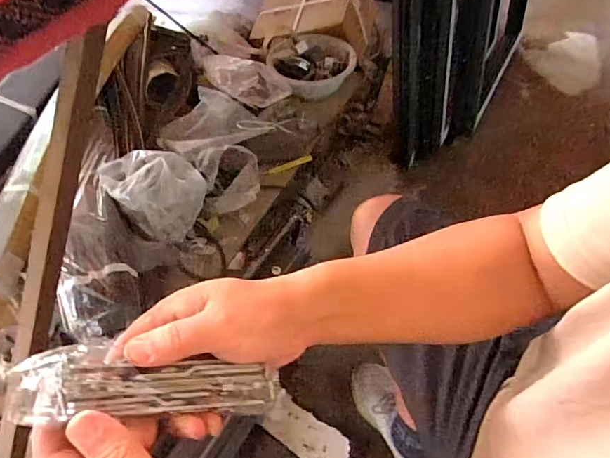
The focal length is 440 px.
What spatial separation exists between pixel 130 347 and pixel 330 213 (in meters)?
1.036

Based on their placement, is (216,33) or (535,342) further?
(216,33)

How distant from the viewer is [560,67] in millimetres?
1853

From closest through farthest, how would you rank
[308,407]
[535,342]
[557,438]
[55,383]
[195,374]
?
[55,383] → [195,374] → [557,438] → [535,342] → [308,407]

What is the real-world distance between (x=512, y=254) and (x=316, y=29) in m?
1.113

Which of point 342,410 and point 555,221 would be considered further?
point 342,410

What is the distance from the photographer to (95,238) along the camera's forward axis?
811mm

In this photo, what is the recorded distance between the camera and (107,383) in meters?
0.271

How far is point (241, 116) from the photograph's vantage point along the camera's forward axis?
1.087 meters

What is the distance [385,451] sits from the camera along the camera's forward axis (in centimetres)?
90.1

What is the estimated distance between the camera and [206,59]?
1.232 meters

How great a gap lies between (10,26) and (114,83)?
88.8 cm

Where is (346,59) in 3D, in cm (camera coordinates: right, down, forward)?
(11.1, -48.1, 128.0)

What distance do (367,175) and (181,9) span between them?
2.776 feet

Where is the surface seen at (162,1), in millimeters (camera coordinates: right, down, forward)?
(-471, -744, 1413)

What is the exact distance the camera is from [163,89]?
1.183 metres

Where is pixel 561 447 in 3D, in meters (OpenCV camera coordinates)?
(0.179, 0.154, 0.337)

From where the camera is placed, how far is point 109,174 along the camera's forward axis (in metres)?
0.886

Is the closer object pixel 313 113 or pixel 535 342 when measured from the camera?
pixel 535 342

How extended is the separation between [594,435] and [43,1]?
544mm

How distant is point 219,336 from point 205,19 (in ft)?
5.110

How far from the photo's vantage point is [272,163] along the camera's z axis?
1.144 metres

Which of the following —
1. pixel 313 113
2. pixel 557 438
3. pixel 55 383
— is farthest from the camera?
pixel 313 113
